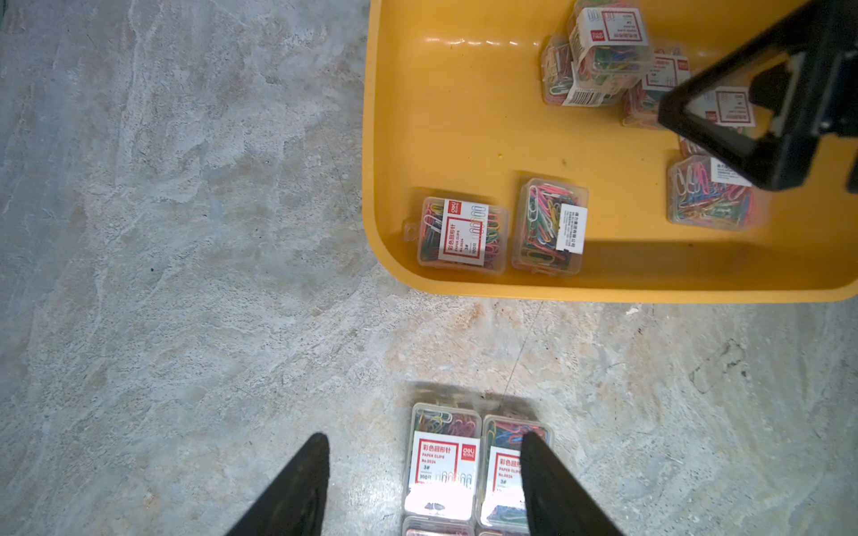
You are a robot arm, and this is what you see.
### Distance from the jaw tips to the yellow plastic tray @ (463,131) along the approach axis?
23.8 centimeters

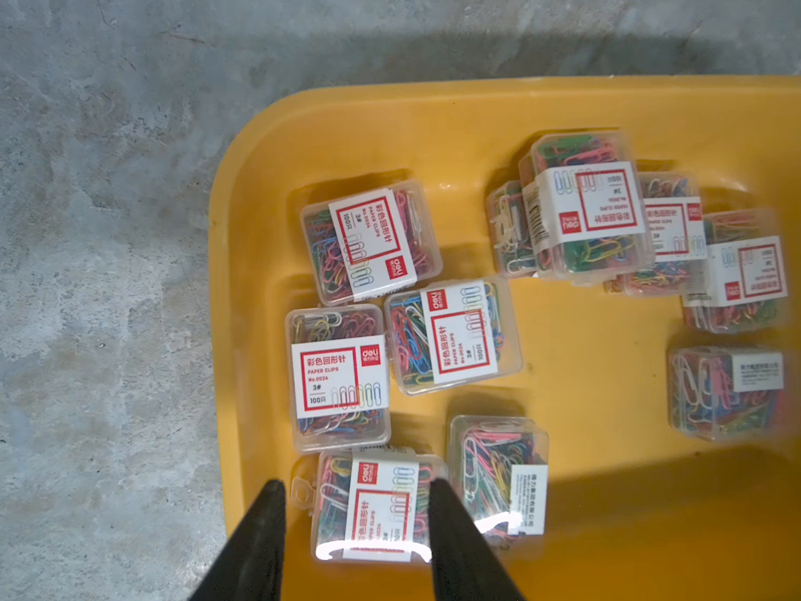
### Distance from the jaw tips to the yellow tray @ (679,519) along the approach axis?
7.9 centimeters

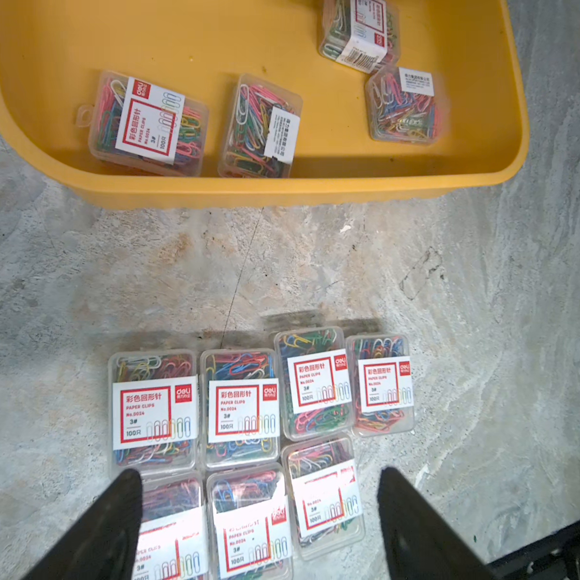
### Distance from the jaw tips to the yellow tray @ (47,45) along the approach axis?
19.9 centimeters

